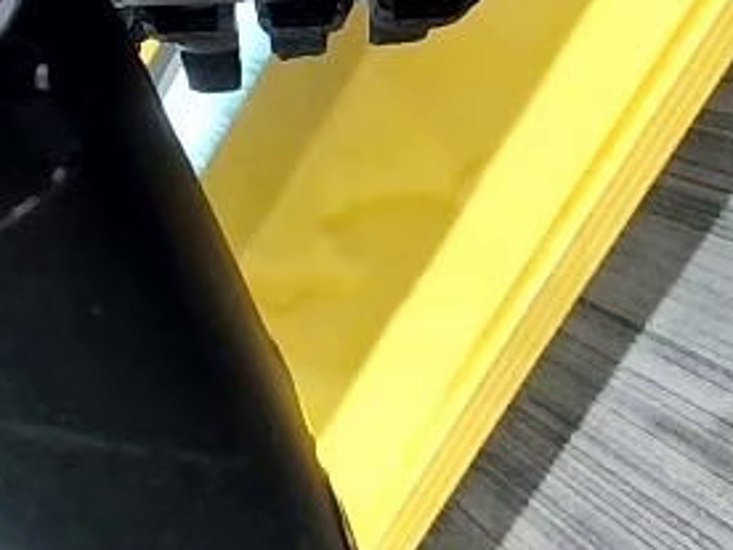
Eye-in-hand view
Q: I need to know which is nearer the camera, point <705, 317> or point <521, 195>. Answer in a sentence.
A: Between point <705, 317> and point <521, 195>, the one that comes first in depth is point <521, 195>.
Q: Tell me the distance from the viewpoint to point <694, 94>. Answer in a sentence.
A: From where the picture was taken, point <694, 94> is about 54.1 cm away.
Q: Which is the far one, point <131, 386> or point <288, 208>? Answer in a sentence.
A: Depth comparison of point <131, 386> and point <288, 208>: the farther is point <288, 208>.
Q: Camera distance of point <548, 487>? Answer in a sentence.
A: The range from the camera to point <548, 487> is 70.1 cm.
Q: camera to point <250, 524> distance pls
Answer in a sentence.
A: Along the camera's viewing axis, point <250, 524> is 7.5 cm out.
